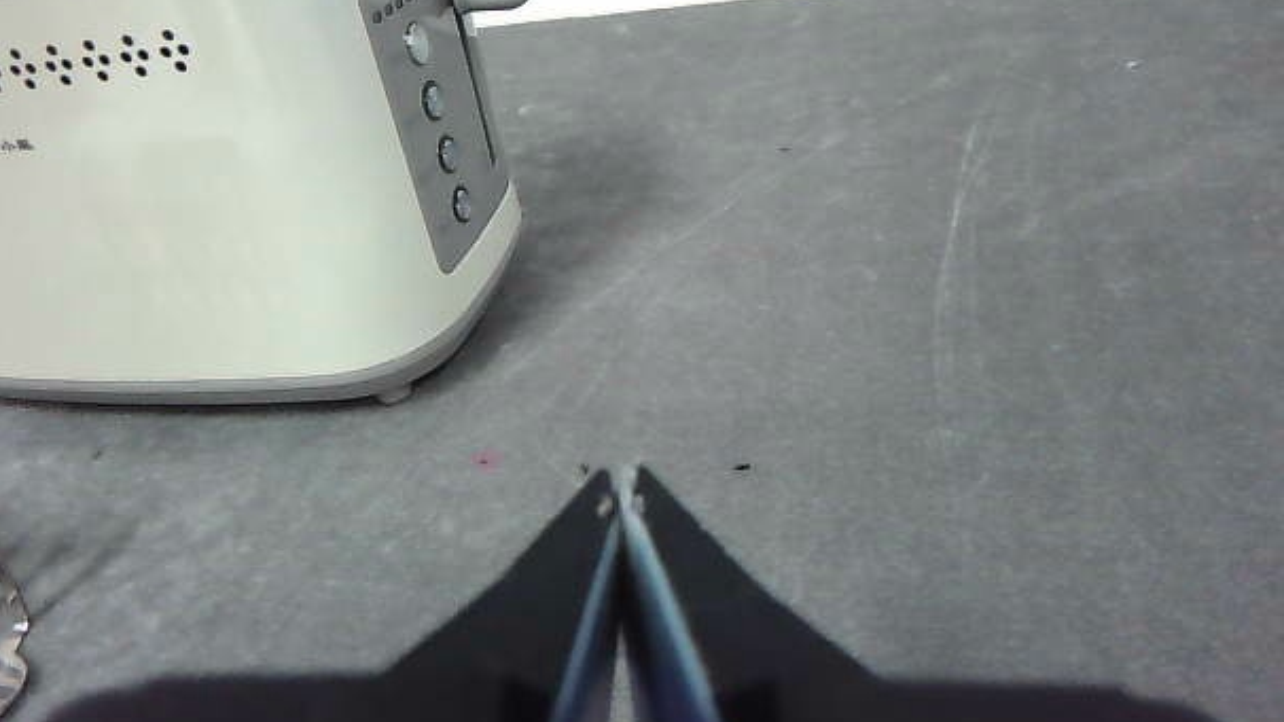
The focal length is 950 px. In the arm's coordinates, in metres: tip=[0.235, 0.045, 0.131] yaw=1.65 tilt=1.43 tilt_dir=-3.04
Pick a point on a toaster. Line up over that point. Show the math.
Toaster: at (221, 185)
Spot straight below the gripper: below the picture
Offset right in the picture ≈ -0.134 m
Offset up in the picture ≈ 0.197 m
Picture right, in the arm's axes = (cos(yaw), sin(yaw)) = (cos(1.65), sin(1.65)) = (-0.079, 0.997)
Picture up, in the arm's axes = (-sin(yaw), cos(yaw)) = (-0.997, -0.079)
Move = offset right · picture right + offset up · picture up = -0.134 · (-0.079, 0.997) + 0.197 · (-0.997, -0.079) = (-0.186, -0.149) m
Goal = tip + move = (0.235, 0.045) + (-0.186, -0.149) = (0.049, -0.104) m
Length of the move = √((-0.186)² + (-0.149)²) = 0.238 m
Lined up to begin with (within 0.02 m)? 0.238 ≥ 0.02, so no
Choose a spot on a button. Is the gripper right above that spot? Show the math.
Button: at (416, 37)
Spot straight below the gripper: below the picture
Offset right in the picture ≈ -0.072 m
Offset up in the picture ≈ 0.243 m
Picture right, in the arm's axes = (cos(yaw), sin(yaw)) = (cos(1.65), sin(1.65)) = (-0.079, 0.997)
Picture up, in the arm's axes = (-sin(yaw), cos(yaw)) = (-0.997, -0.079)
Move = offset right · picture right + offset up · picture up = -0.072 · (-0.079, 0.997) + 0.243 · (-0.997, -0.079) = (-0.237, -0.091) m
Goal = tip + move = (0.235, 0.045) + (-0.237, -0.091) = (-0.002, -0.046) m
Length of the move = √((-0.237)² + (-0.091)²) = 0.254 m
Lined up (within 0.02 m)? 0.254 ≥ 0.02, so no
